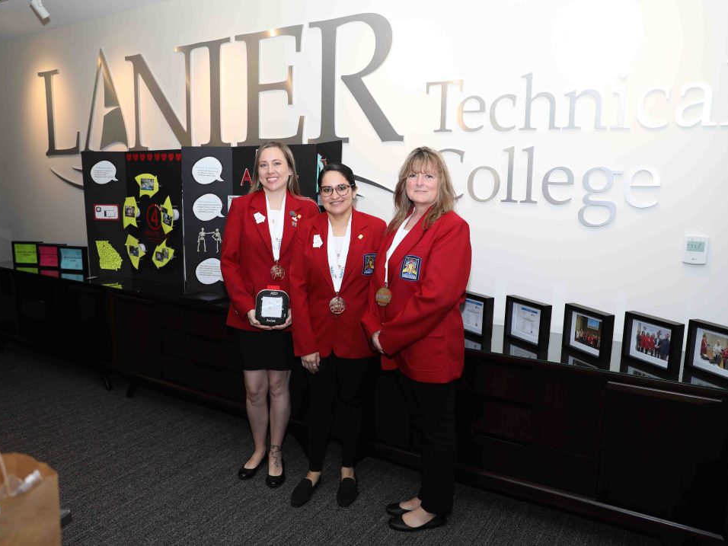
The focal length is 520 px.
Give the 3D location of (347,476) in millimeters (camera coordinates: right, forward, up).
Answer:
(-78, 2454, -958)

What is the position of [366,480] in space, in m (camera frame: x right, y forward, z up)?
(0.01, 2.61, -1.04)

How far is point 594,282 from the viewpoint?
8.37ft

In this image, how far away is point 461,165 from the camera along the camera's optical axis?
2.81 metres

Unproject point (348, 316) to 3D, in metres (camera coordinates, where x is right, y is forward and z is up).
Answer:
(-0.07, 2.21, -0.18)

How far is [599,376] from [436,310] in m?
0.76

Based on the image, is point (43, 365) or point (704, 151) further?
point (43, 365)

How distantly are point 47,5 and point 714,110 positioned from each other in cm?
451

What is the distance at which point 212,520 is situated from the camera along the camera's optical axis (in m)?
2.25

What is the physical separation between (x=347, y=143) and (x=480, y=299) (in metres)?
1.28

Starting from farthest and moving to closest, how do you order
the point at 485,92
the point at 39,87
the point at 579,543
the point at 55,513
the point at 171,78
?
the point at 39,87
the point at 171,78
the point at 485,92
the point at 579,543
the point at 55,513

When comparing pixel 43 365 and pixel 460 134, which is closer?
pixel 460 134

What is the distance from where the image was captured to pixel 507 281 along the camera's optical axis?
277 cm

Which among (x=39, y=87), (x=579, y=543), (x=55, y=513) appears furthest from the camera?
(x=39, y=87)

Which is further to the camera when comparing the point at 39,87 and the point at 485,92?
the point at 39,87

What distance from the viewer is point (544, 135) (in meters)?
2.57

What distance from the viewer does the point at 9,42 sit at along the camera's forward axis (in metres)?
4.85

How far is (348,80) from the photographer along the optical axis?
308 cm

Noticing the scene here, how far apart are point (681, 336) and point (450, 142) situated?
145 cm

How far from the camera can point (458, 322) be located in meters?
2.08

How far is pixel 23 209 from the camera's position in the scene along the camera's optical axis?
5090mm

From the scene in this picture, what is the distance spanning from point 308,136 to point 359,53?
589mm

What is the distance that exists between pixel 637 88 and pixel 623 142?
9.3 inches
